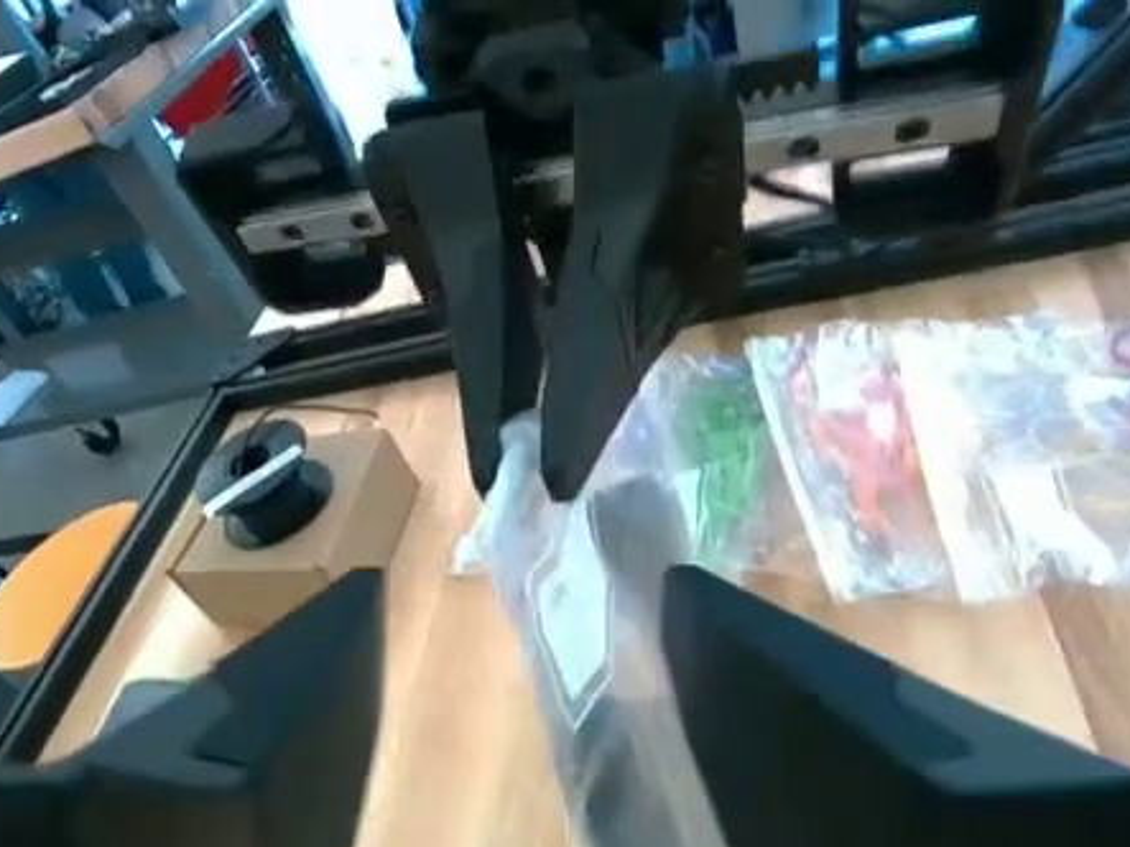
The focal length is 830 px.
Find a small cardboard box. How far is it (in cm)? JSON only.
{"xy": [251, 588], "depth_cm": 44.6}
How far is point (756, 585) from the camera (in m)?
0.369
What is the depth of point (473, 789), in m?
0.350
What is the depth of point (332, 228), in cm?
21.0
